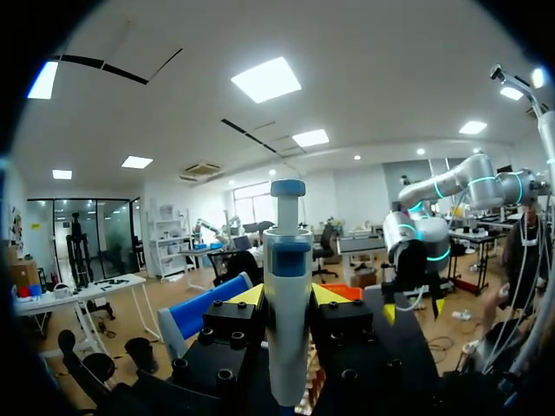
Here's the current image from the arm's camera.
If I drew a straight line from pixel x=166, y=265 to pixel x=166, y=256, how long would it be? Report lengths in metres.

About 0.24 metres apart.

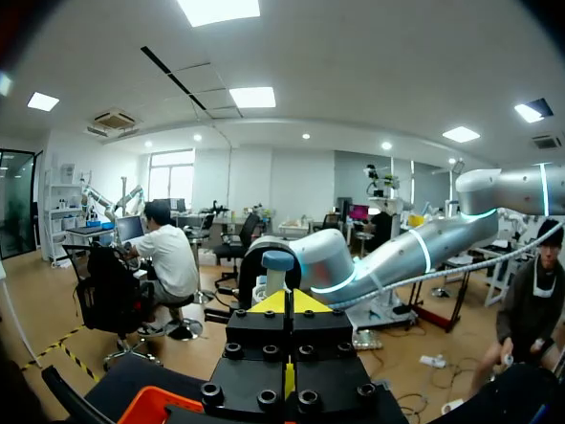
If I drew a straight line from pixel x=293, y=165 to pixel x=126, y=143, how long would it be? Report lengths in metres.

About 4.28 metres apart.

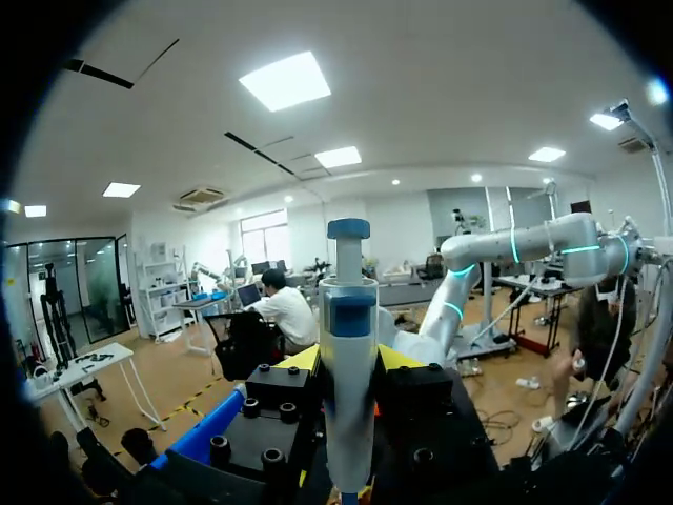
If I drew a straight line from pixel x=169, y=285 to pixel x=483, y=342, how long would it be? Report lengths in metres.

About 5.38 metres apart.

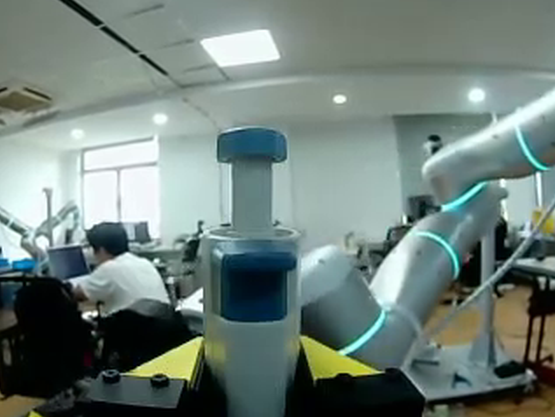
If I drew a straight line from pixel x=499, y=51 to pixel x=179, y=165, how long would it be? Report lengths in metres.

About 4.69 metres apart.

